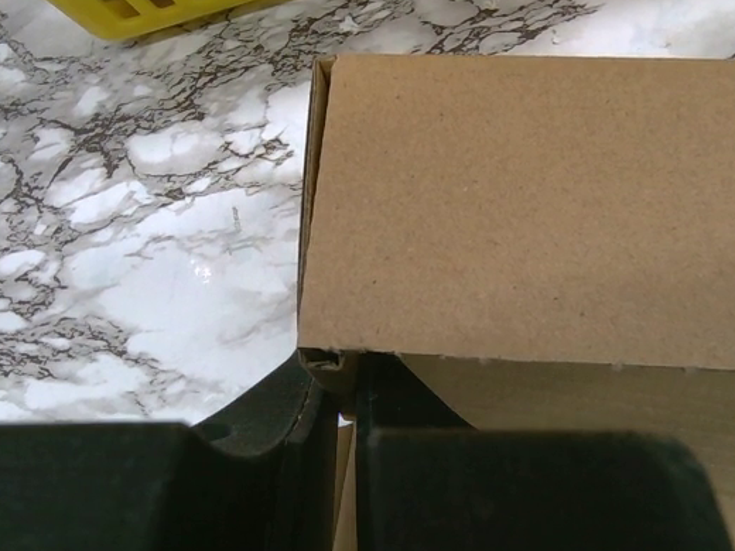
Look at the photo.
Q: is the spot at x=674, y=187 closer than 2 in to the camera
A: Nope.
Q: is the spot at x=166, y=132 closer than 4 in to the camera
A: Nope.
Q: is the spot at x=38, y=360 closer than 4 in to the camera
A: Nope.
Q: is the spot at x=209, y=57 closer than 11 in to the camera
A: Yep.
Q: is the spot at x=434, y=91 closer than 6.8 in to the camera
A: Yep.
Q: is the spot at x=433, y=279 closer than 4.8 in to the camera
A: Yep.
